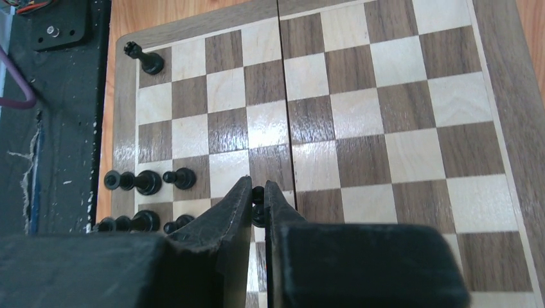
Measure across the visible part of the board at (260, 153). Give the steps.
Actual size ≈ 26.4 cm
Edge pixels: (114, 153), (507, 153)
Apparent size = 507 - 114 = 393 px
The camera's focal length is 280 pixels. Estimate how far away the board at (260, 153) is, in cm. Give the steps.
Distance from the camera = focal length * actual size / apparent size = 280 * 26.4 / 393 = 18.8 cm
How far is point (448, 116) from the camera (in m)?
0.16
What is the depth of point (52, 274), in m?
0.03
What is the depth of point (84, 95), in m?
0.27
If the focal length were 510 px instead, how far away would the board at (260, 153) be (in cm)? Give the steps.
Distance from the camera = focal length * actual size / apparent size = 510 * 26.4 / 393 = 34.3 cm
